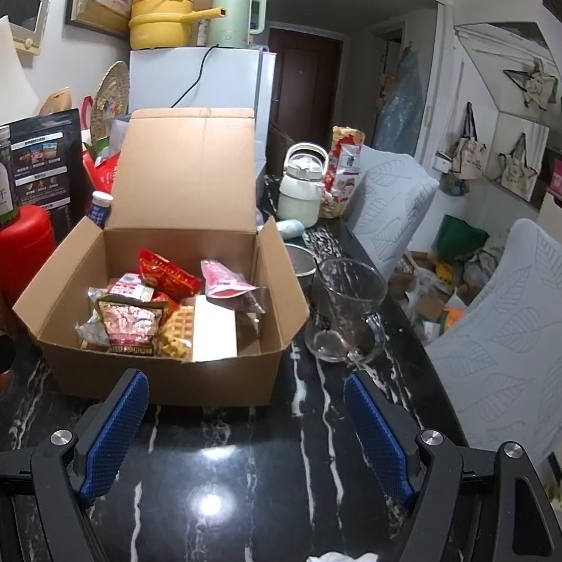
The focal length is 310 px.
Along the viewing direction, how far away is the cardboard box @ [184, 202]?

44.9 cm.

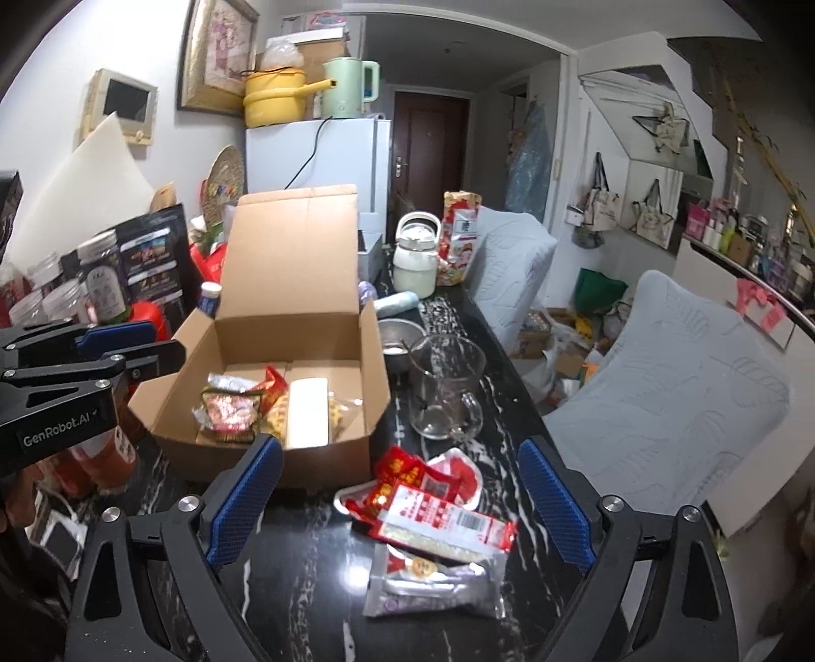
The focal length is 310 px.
Along the viewing direction, how far away is the white kettle @ [420, 228]?

64.9 cm.

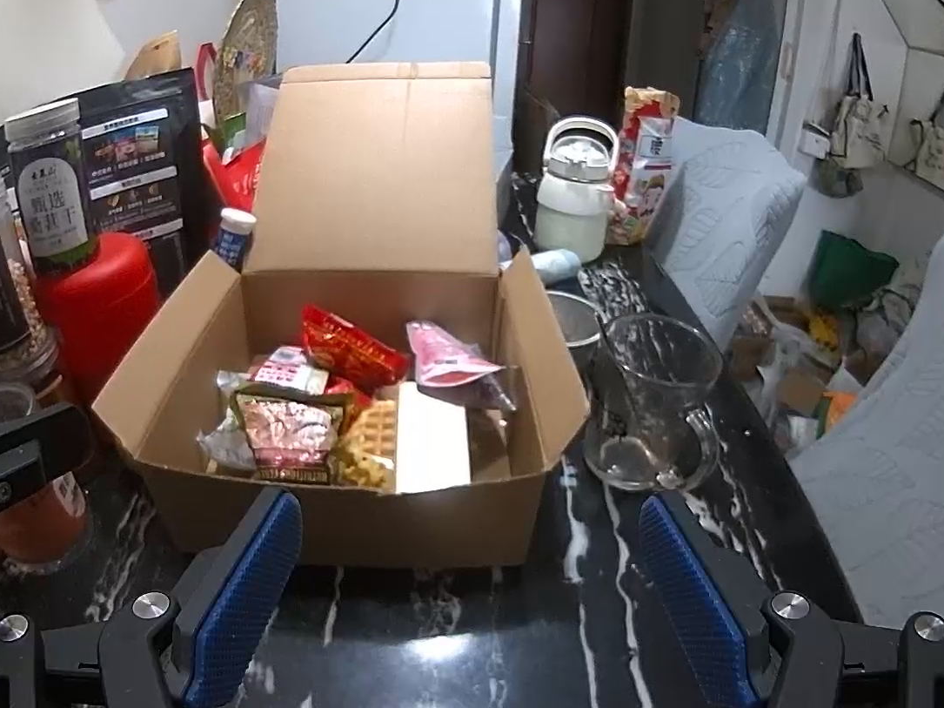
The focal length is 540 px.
Along the viewing direction, how far away is the white kettle?

65.0 cm.

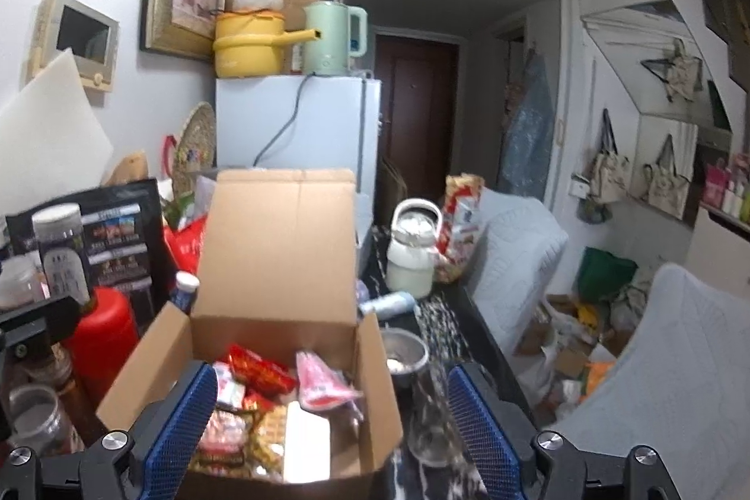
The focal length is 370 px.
Along the viewing direction, how far away is the red container @ [104, 338]?

34.6 cm.

